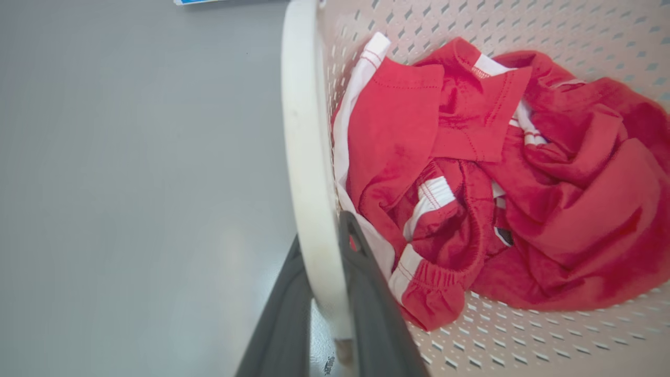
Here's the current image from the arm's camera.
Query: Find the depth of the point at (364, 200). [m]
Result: 0.173
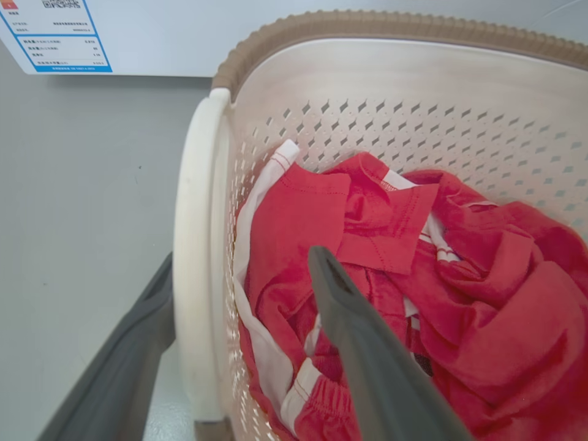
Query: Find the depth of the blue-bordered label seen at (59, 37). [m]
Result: 0.179
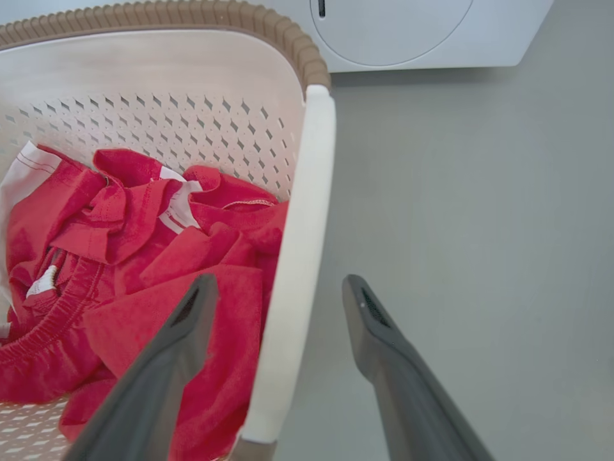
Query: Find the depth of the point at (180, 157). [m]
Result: 0.204
